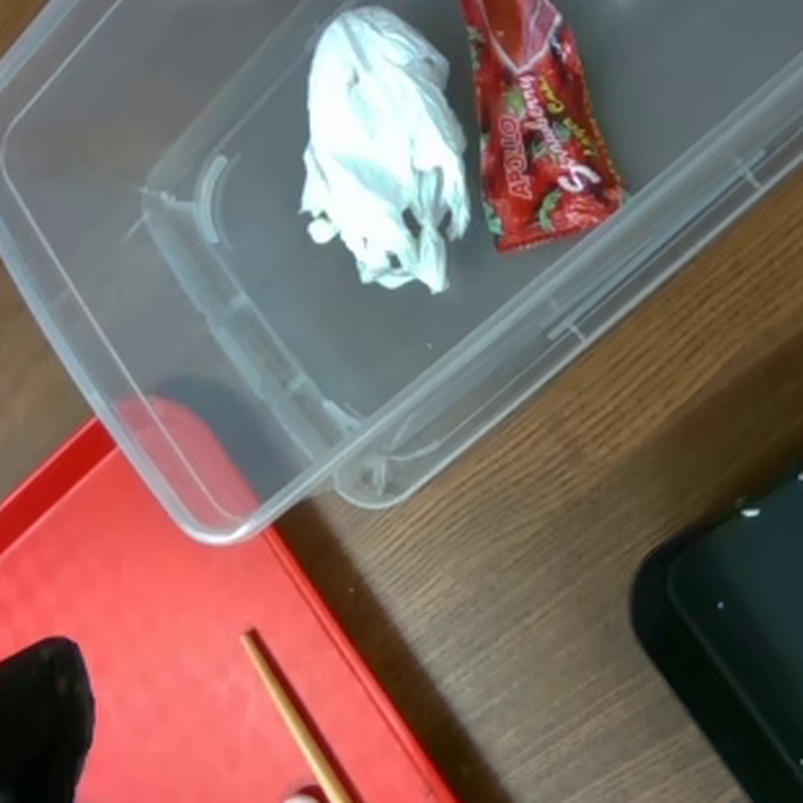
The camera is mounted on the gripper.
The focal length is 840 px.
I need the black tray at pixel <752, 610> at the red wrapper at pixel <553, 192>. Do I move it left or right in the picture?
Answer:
left
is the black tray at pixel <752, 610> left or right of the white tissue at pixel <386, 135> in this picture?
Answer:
right
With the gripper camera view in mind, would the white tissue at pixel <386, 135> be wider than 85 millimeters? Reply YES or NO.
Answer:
NO
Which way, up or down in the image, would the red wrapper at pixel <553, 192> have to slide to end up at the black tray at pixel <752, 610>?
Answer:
down
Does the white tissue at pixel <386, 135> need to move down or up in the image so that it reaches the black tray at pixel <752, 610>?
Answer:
down
